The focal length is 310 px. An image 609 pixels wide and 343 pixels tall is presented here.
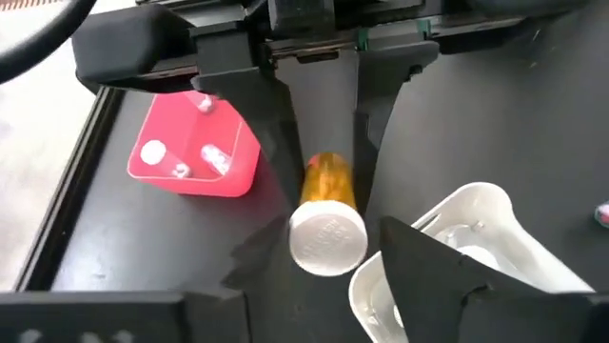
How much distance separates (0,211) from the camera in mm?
1564

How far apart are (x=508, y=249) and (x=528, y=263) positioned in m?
0.018

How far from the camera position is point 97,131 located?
0.462 metres

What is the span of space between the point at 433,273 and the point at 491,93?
34.2 centimetres

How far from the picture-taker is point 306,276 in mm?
308

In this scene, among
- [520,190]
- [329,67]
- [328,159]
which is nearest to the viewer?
[328,159]

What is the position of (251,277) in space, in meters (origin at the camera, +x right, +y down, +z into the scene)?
(-0.011, 0.021, 0.063)

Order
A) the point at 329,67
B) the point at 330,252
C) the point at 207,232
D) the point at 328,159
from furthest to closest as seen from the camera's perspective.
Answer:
the point at 329,67 > the point at 207,232 > the point at 328,159 > the point at 330,252

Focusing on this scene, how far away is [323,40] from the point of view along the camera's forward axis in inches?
5.32

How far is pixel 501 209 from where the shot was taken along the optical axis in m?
0.232

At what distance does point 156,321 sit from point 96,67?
12.2cm

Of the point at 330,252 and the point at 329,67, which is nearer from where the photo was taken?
the point at 330,252

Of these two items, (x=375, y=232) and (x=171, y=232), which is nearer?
(x=375, y=232)

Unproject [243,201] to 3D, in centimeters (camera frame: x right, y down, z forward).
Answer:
(-7.5, 3.2, 35.9)

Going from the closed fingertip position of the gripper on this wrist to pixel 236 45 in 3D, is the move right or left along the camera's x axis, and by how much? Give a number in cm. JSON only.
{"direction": "left", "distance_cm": 3.9}

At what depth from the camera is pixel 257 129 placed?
0.453ft

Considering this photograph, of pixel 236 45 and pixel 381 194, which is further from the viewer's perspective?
pixel 381 194

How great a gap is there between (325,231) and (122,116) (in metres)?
0.478

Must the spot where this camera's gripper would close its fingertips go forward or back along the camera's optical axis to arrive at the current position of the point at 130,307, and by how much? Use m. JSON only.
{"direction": "back", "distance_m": 0.075}

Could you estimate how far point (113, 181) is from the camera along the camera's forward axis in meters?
0.420

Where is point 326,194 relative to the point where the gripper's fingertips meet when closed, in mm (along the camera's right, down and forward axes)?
(-3, -11, 5)

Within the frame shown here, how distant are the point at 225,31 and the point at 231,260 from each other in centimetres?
26.3

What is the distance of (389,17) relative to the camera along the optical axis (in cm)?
12.6

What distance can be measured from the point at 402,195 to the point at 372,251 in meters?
0.065

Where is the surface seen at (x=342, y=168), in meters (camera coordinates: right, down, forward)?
(0.016, -0.003, 0.143)

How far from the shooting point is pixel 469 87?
34.9 centimetres

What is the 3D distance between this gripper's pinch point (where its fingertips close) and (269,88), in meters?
0.063
